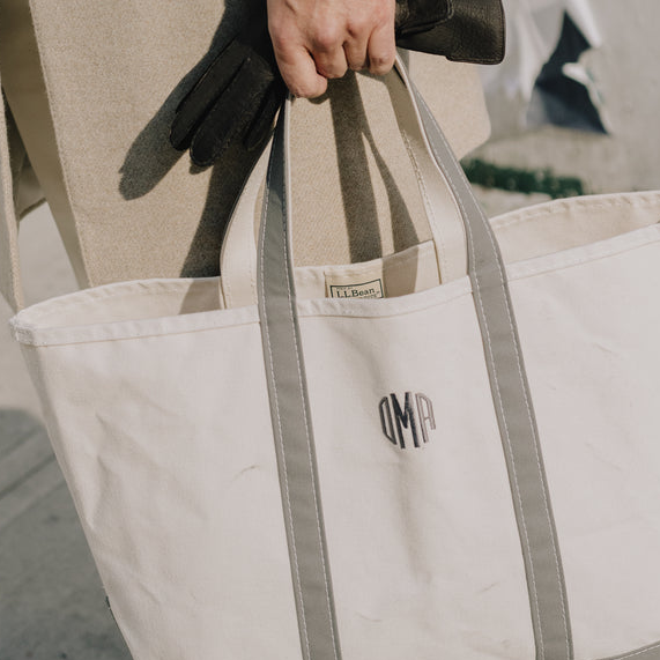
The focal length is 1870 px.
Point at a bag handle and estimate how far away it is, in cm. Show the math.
Pixel: (427, 190)
Opposite edges: (221, 247), (443, 178)
Apparent size = √((443 − 221)² + (247 − 178)²) = 232 px
True size ≈ 18.0 cm
Distance from the camera = focal length × true size ÷ apparent size = 1870 × 18.0 ÷ 232 = 145.1 cm
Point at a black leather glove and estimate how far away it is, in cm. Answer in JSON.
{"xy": [264, 91], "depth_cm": 143.9}
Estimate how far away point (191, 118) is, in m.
1.44
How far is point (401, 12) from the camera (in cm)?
144.8
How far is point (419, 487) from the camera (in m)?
1.42
